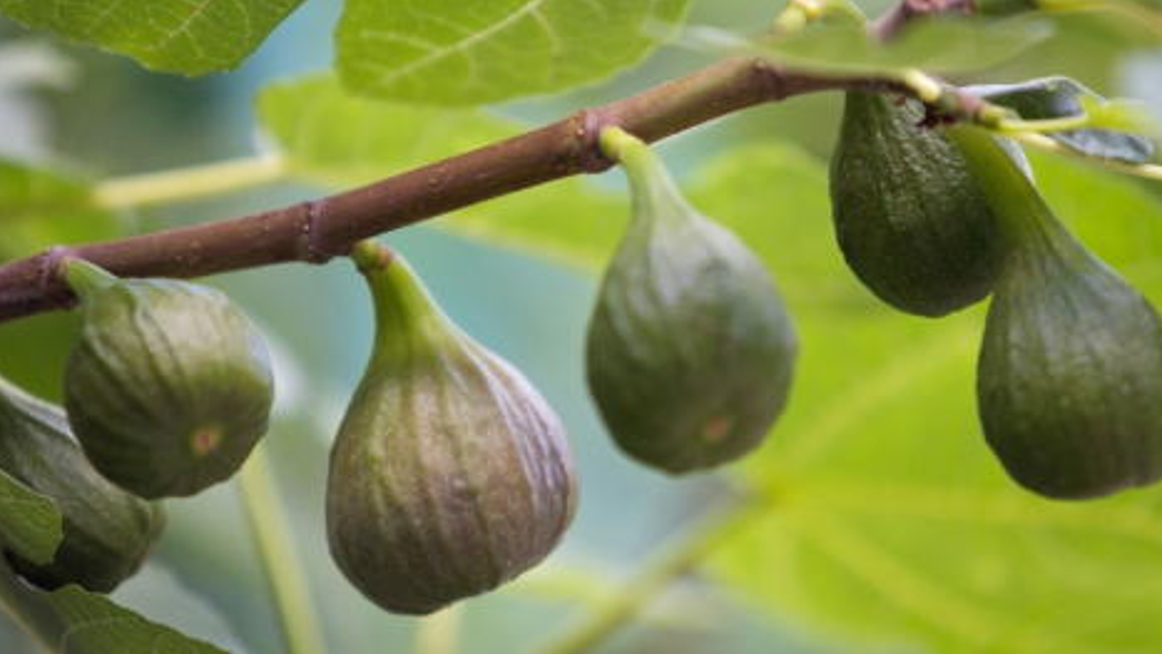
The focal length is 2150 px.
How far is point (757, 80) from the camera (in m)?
0.394
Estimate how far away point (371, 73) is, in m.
0.484
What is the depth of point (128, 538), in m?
0.424
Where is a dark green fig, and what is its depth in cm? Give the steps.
Location: (439, 461)
Edges: (384, 247), (459, 600)
Apparent size = sqrt((459 - 384)**2 + (600 - 247)**2) = 361 px
True size ~ 6.7 cm
Distance from the camera = focal length * true size / apparent size = 2150 * 6.7 / 361 = 39.9 cm
